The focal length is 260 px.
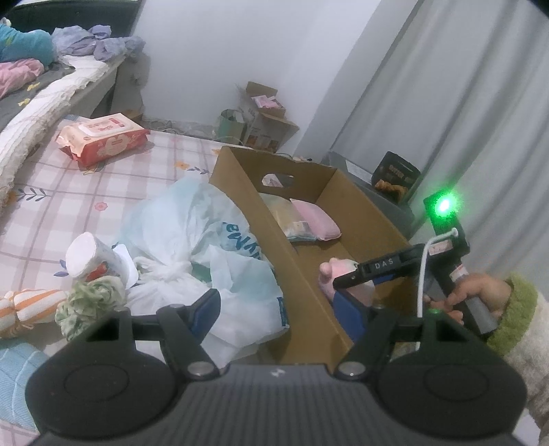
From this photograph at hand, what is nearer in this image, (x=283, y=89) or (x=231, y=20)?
(x=231, y=20)

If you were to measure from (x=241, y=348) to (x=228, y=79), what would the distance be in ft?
6.547

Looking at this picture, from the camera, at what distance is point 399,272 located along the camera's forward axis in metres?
0.278

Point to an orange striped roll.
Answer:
(21, 307)

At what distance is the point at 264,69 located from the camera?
5.627ft

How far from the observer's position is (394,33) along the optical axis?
123.3 centimetres

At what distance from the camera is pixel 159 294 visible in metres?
0.199

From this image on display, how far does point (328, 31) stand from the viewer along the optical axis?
1.393 metres

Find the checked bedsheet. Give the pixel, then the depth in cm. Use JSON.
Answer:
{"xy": [69, 206], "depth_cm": 29.3}

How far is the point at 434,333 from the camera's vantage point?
0.071 meters

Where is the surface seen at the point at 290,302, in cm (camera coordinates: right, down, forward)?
(1.2, 7.0, 25.7)

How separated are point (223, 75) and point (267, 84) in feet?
1.240

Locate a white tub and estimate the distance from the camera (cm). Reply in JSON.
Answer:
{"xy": [89, 256], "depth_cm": 19.1}

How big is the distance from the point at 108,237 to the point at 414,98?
1.705 metres

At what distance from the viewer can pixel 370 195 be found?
119.1 centimetres

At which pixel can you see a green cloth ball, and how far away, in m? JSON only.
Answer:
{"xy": [93, 298], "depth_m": 0.161}

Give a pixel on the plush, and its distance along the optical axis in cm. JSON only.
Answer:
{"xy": [335, 271], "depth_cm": 35.1}

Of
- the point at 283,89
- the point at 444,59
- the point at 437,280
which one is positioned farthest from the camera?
the point at 283,89

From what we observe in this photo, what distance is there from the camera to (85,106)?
66.1 centimetres

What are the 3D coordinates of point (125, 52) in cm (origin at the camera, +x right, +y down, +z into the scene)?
(-92.1, -109.0, 102.4)

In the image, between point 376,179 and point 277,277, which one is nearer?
point 277,277

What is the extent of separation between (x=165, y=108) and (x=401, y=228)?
1.835 metres

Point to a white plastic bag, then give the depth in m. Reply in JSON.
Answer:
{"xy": [192, 240], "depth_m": 0.230}
